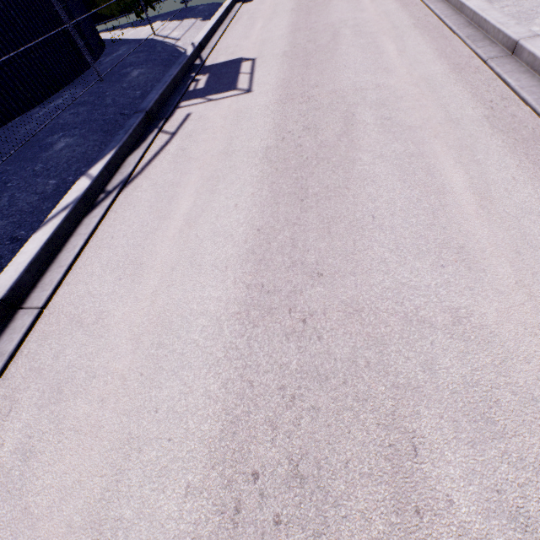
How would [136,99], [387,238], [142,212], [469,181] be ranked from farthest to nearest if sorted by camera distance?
[136,99] > [142,212] > [469,181] > [387,238]

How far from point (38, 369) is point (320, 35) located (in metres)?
10.1

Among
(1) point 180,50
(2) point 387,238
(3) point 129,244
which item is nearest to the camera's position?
(2) point 387,238

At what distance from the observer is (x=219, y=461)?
6.91 feet

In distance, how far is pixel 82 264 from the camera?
152 inches

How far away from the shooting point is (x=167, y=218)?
13.5 ft

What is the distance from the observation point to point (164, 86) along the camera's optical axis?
7051 mm

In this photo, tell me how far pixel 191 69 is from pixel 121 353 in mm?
8790

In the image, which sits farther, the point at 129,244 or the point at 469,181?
the point at 129,244

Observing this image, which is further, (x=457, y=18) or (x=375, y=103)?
(x=457, y=18)

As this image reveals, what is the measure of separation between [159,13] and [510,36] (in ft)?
63.4

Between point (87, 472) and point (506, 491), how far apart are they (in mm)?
3076

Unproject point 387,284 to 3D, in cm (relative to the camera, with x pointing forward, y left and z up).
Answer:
(272, -118, -15)

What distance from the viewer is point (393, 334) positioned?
2.41 metres

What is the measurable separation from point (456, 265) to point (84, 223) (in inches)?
204

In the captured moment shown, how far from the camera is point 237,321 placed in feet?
9.23

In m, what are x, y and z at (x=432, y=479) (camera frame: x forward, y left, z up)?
(1.80, -1.09, -1.40)

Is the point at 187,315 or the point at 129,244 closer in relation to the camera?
the point at 187,315

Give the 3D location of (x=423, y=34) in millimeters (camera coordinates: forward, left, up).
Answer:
(6391, -3645, 5582)

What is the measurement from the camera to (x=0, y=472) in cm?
239

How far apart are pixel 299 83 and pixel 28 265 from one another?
6.23m

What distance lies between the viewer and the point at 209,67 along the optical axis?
8156 millimetres

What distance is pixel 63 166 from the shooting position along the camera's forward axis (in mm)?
6023
